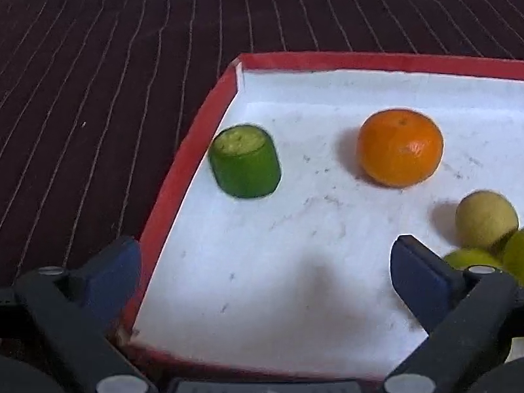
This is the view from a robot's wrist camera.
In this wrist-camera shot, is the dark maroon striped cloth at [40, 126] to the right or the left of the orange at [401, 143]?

left

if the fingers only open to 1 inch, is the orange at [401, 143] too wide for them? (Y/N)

Y

